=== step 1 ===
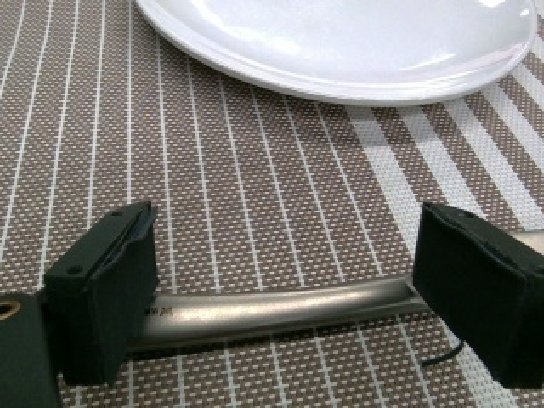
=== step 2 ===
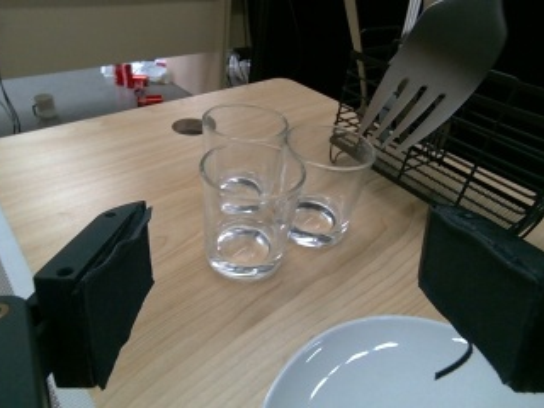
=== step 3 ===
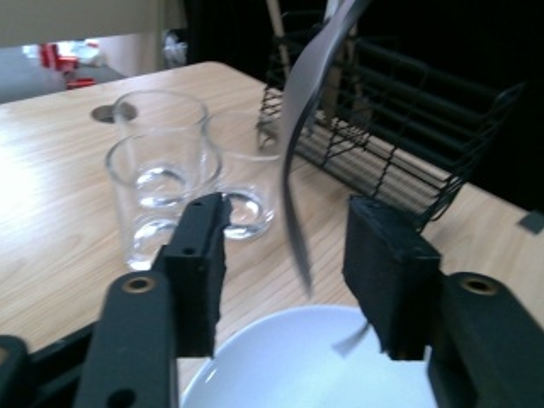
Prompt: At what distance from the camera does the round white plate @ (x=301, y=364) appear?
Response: around 22.8 centimetres

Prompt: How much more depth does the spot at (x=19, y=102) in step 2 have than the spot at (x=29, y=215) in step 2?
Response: around 156.2 centimetres

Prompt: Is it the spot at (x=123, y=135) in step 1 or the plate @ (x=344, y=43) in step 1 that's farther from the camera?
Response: the plate @ (x=344, y=43) in step 1

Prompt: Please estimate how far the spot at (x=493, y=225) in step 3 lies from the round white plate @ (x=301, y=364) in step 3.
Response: around 28.5 centimetres

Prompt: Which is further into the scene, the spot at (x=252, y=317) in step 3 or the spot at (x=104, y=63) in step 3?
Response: the spot at (x=104, y=63) in step 3

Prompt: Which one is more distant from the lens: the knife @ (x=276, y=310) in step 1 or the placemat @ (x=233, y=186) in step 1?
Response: the placemat

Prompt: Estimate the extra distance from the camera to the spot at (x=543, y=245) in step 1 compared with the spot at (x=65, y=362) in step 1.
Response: around 4.2 centimetres

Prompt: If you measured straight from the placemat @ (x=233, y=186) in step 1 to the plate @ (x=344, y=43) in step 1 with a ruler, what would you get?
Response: around 9.8 centimetres

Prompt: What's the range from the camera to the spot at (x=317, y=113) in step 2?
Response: around 55.4 centimetres

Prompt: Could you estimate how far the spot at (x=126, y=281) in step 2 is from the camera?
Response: around 7.6 centimetres

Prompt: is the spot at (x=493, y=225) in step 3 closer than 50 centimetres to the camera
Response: yes

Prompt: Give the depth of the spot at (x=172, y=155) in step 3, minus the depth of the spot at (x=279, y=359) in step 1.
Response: 17.3 centimetres

